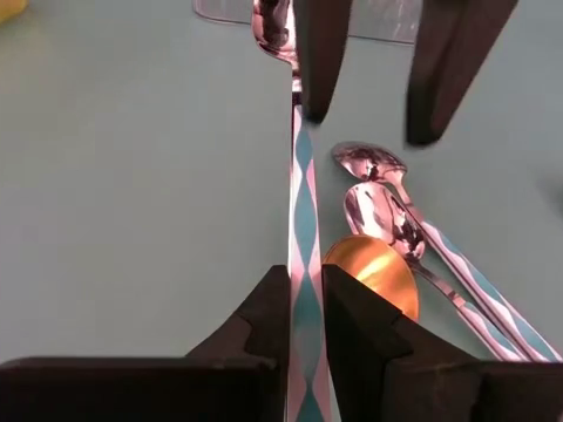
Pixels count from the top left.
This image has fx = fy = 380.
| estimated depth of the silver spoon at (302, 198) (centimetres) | 11.3 |
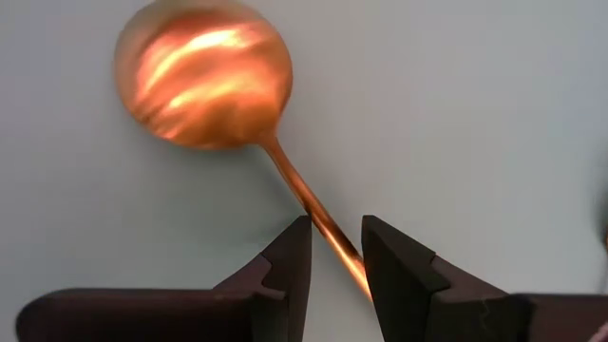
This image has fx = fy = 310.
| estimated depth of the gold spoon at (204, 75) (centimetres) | 8.2 |
